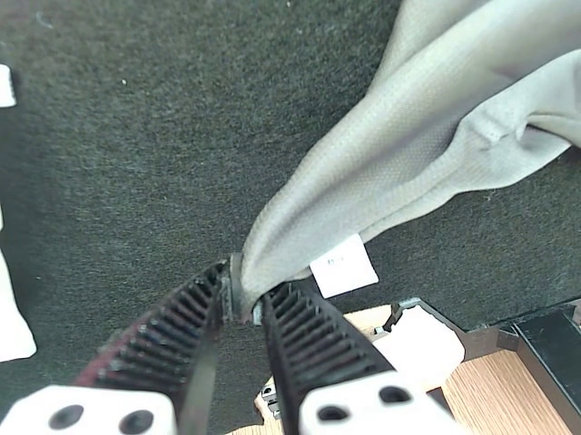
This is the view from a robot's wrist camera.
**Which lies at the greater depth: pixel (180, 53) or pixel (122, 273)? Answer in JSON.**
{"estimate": "pixel (122, 273)"}

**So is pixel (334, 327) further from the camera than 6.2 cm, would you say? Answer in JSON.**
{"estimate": true}

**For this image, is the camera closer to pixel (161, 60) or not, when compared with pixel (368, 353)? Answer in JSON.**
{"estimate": false}

